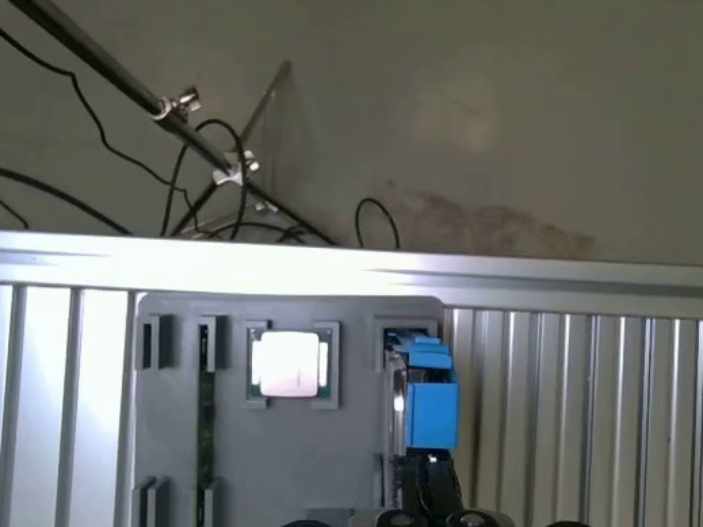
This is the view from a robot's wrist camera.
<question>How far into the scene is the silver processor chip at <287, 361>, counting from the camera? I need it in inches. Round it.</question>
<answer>Roughly 14 in from the viewpoint.</answer>
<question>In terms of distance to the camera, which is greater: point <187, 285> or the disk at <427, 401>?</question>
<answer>Point <187, 285> is further.</answer>
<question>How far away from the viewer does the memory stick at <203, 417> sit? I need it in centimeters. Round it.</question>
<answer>Roughly 34 cm from the viewpoint.</answer>
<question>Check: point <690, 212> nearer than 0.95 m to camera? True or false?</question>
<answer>false</answer>
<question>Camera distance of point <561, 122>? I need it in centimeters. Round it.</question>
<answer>122 cm.</answer>
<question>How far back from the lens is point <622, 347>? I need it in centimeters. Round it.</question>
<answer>Maybe 36 cm.</answer>
